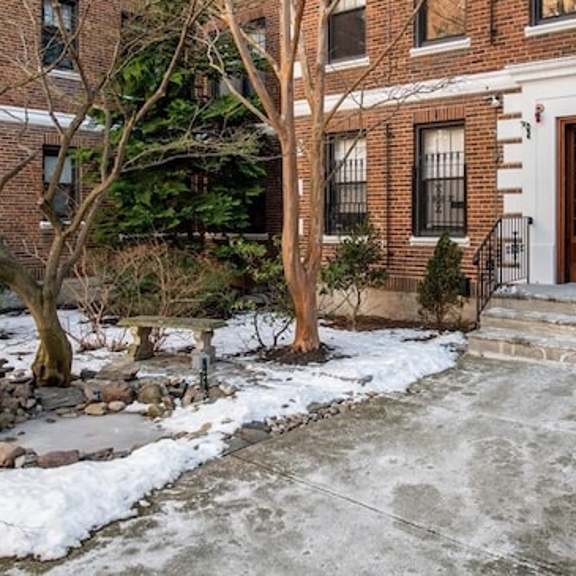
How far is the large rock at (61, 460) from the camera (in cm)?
418.8
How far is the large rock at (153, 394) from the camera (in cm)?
570.9
